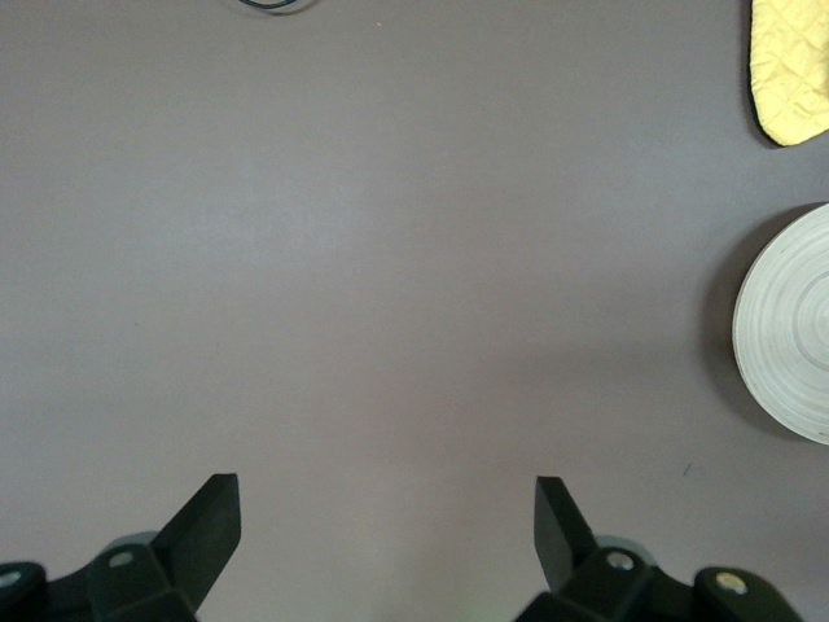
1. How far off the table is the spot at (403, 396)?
0.000 m
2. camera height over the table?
0.636 m
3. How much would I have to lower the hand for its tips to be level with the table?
0.482 m
